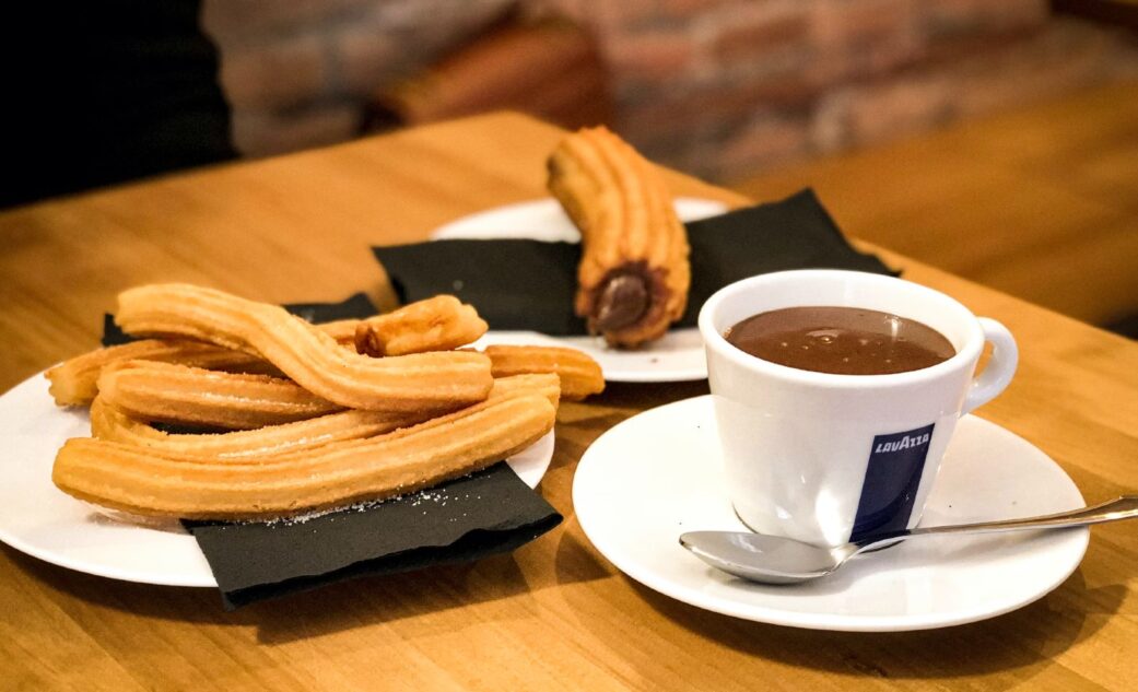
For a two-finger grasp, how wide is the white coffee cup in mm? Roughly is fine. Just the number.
82

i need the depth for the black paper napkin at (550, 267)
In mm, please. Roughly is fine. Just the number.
845

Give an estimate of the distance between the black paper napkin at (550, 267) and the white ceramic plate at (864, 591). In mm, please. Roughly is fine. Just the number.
292

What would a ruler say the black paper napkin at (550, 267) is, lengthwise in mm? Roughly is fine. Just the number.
201

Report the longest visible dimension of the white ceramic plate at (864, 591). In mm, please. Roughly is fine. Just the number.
151

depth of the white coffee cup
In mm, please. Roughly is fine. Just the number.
588

